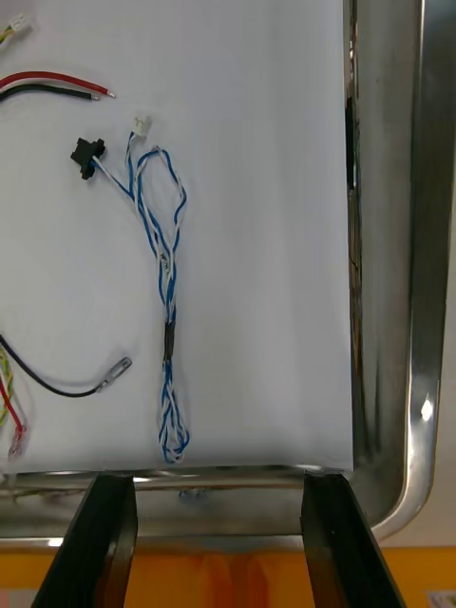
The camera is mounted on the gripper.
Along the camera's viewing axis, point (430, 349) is 127 mm out.
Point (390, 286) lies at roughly 131 mm from the camera.
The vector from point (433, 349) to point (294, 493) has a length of 98 mm.
